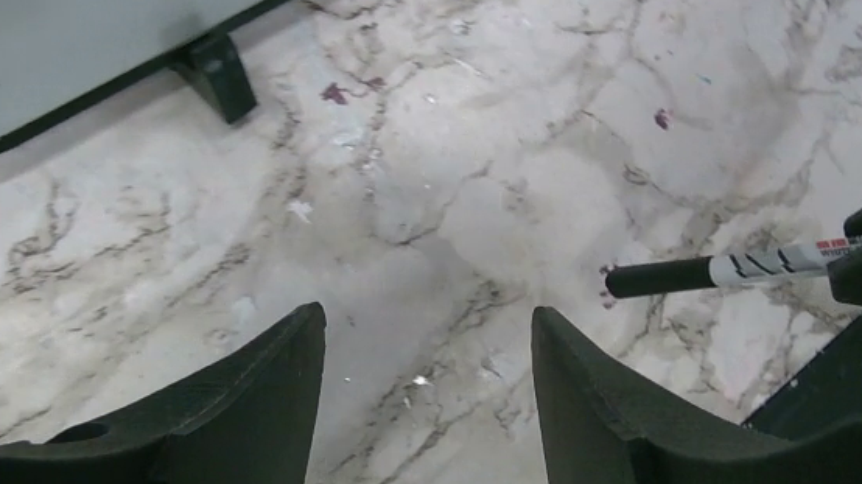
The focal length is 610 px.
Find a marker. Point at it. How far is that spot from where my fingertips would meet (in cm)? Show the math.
Where the fingertips would meet: at (427, 320), depth ~ 14.9 cm
Marker: at (794, 262), depth ~ 17.8 cm
Ahead = object depth - fingertip depth = 17.8 - 14.9 = 2.9 cm
Right of the fingertips ~ 10.7 cm
Down from the fingertips ~ -1.3 cm
Straight-line distance = sqrt(ahead**2 + right**2 + down**2) = sqrt(2.9**2 + 10.7**2 + (-1.3)**2) = 11.2 cm
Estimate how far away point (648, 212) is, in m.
0.274
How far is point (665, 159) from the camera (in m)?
0.281
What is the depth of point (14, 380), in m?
0.181
